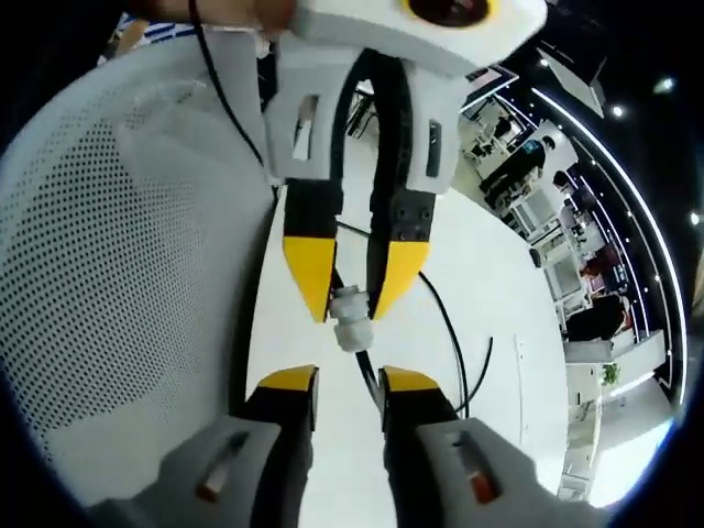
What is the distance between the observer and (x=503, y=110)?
357.4 cm

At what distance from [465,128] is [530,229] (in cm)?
325.4

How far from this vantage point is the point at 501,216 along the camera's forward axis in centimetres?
268.3

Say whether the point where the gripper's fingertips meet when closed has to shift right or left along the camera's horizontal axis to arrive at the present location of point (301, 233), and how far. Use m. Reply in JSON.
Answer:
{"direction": "left", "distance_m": 0.022}

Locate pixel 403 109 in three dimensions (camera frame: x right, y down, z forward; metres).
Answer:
(0.020, -0.063, 0.075)

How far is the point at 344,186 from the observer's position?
39.2cm

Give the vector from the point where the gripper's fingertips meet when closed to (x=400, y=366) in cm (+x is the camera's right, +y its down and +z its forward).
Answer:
(6.0, 6.7, 15.4)

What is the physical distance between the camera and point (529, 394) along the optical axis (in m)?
0.395

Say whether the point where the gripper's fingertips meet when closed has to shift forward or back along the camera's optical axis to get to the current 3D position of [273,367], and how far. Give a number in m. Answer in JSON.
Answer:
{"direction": "forward", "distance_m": 0.087}

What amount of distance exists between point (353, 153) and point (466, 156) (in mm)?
4251

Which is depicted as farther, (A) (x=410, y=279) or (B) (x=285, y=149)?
(A) (x=410, y=279)

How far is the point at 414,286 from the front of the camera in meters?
0.357

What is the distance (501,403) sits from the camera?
0.335 metres

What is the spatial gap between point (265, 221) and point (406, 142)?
0.821 ft

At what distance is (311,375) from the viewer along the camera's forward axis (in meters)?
0.096

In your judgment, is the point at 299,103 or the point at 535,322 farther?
the point at 535,322

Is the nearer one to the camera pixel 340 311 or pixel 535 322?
pixel 340 311

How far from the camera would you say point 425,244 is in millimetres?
96

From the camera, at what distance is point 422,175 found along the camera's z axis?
0.276 ft

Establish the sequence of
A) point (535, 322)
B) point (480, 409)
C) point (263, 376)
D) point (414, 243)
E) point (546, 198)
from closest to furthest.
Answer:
point (414, 243), point (263, 376), point (480, 409), point (535, 322), point (546, 198)

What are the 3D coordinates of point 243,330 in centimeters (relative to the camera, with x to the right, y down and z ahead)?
(-11.7, 6.7, 22.6)

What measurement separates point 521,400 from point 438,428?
1.824 ft

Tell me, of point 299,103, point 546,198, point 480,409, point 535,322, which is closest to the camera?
point 299,103

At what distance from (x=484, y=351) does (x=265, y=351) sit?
0.383m

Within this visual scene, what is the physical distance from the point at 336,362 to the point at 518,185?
3603 mm

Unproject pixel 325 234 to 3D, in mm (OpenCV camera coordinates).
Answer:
(-10, -12, 84)

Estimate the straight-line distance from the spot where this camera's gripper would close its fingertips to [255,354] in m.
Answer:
0.133
